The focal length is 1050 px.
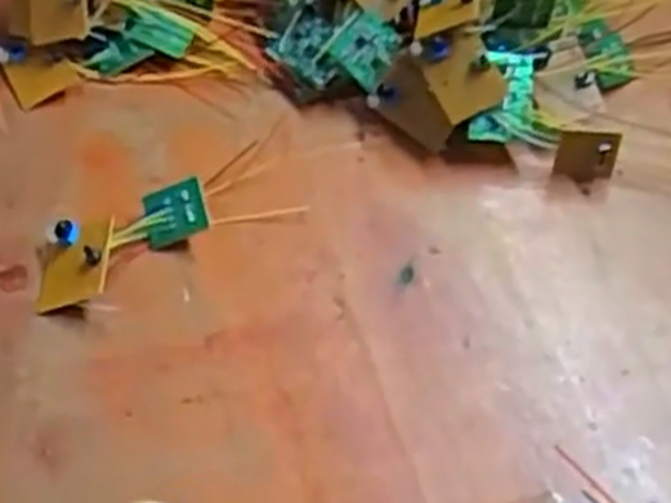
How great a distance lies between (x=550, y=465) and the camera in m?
0.39

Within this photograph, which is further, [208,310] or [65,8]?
[65,8]

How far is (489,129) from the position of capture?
1.648 feet

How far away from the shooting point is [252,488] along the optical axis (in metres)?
0.37

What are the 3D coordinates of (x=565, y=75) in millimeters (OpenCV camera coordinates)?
(114, -87, 524)

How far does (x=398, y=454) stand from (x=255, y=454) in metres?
0.05

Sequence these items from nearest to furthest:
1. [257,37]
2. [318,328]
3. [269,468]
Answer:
[269,468]
[318,328]
[257,37]

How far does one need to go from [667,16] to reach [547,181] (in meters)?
0.15

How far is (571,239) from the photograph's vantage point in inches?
18.73

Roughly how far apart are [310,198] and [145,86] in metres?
0.12

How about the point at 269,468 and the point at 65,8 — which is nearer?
the point at 269,468

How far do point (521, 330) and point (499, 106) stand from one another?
122 mm

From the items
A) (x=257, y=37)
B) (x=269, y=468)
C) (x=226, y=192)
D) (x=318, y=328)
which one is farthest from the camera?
(x=257, y=37)

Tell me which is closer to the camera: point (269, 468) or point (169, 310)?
point (269, 468)

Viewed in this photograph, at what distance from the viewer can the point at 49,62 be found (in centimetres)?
52.7

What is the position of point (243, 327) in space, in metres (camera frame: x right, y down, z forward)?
(-0.038, 0.031, 0.425)

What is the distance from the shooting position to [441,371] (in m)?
0.42

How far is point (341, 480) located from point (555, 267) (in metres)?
0.15

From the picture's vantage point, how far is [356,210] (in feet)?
1.56

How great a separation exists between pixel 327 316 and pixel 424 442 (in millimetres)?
67

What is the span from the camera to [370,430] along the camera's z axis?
394 mm

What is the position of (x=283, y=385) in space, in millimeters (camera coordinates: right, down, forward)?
(-20, 52, 407)

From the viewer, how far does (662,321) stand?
44.8 cm
